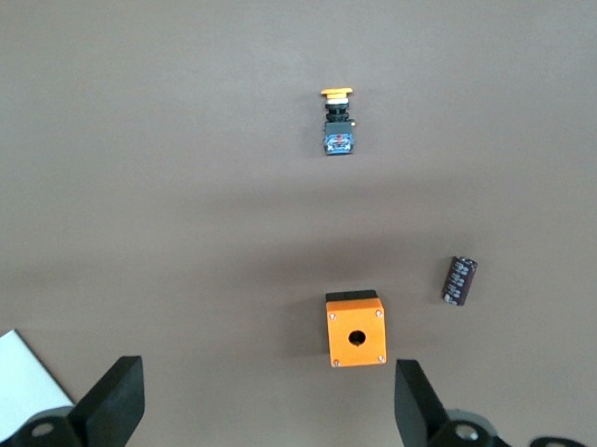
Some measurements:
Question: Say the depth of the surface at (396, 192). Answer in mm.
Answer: About 573 mm

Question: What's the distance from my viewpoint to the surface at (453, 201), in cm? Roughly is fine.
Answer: About 57 cm

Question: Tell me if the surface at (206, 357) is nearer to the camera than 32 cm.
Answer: No

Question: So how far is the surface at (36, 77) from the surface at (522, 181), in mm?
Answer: About 648 mm

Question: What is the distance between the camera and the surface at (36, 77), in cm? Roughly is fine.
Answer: About 55 cm

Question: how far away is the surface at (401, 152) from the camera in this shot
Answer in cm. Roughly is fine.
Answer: About 56 cm

